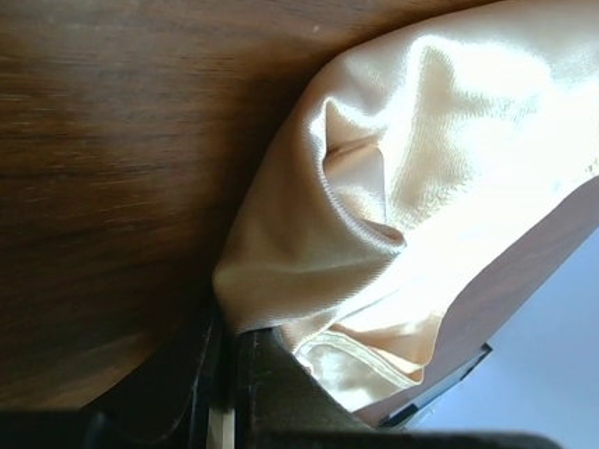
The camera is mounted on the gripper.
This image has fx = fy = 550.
Operator: Would a 2.3 in advance of the TCP along its approach vector fall short of the cloth near <446, 131>?
Robot: no
Operator: How far to the side of the end effector does the cloth near <446, 131> lie?
Robot: right: 2.2 in
